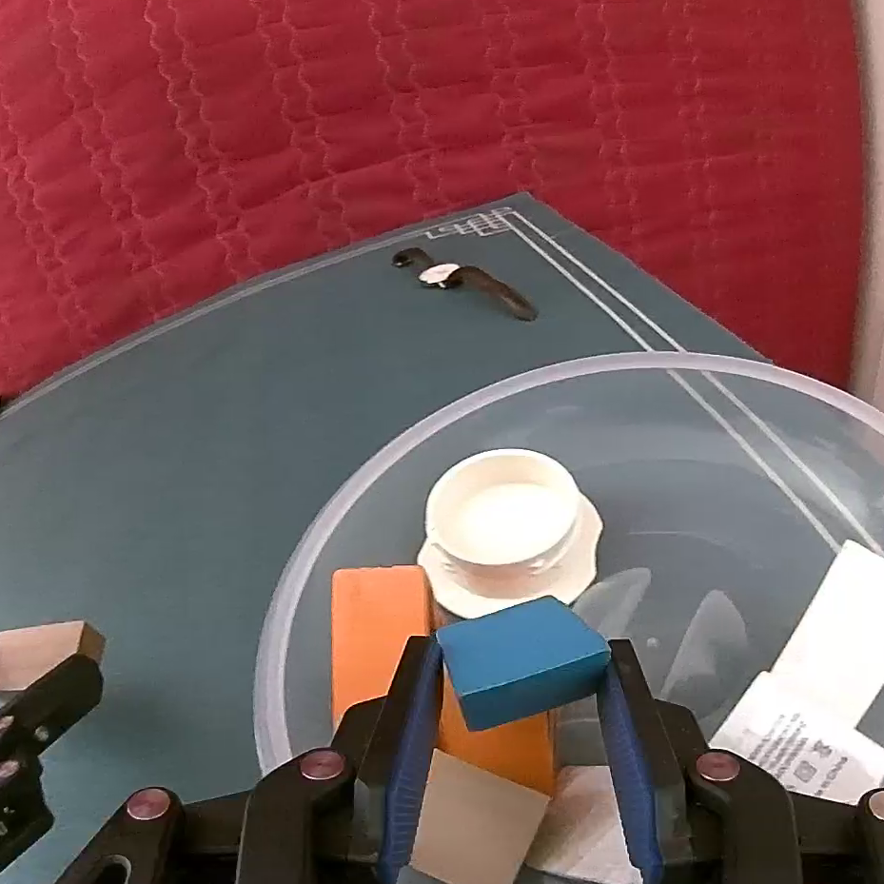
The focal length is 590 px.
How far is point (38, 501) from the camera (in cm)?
31.6
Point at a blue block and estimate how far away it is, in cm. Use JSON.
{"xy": [532, 657], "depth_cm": 11.2}
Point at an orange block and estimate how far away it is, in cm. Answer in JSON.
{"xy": [516, 752], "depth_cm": 14.4}
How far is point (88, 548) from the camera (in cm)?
26.6
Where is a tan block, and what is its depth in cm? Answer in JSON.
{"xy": [29, 653], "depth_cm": 16.2}
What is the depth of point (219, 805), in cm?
7.3
